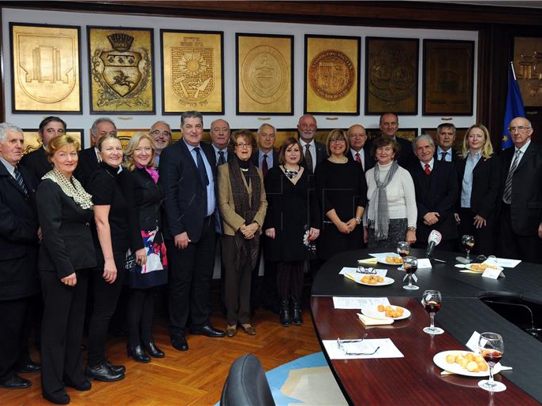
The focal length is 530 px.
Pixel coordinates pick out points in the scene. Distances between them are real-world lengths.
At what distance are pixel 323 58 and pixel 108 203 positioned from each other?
3031mm

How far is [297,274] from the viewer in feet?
14.7

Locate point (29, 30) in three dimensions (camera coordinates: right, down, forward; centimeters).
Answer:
(-216, -154, 474)

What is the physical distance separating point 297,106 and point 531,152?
224 centimetres

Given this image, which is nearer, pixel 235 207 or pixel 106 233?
pixel 106 233

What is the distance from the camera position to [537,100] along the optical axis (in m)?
5.78

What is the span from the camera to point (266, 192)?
4446mm

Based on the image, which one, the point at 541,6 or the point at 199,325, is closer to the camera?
the point at 199,325

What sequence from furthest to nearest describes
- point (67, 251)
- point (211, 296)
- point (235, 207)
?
1. point (211, 296)
2. point (235, 207)
3. point (67, 251)

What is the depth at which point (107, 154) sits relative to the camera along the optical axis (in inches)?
130

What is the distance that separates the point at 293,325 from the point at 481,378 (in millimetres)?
2886

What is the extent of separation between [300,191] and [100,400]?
2180 mm

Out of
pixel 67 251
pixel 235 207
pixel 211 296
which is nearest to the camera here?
pixel 67 251

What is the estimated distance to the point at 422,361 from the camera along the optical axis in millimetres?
1797

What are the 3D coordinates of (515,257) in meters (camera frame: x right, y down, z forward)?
(2.18, 0.49, 4.66)

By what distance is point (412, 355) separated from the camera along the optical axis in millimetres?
1855

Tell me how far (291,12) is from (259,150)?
1417 mm

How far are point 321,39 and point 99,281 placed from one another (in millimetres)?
3398

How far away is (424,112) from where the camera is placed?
18.5ft

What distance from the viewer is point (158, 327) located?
4516mm

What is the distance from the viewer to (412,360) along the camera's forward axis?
181cm

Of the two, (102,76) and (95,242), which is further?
(102,76)

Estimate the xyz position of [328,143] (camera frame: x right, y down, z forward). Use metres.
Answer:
(0.50, -0.51, 4.56)
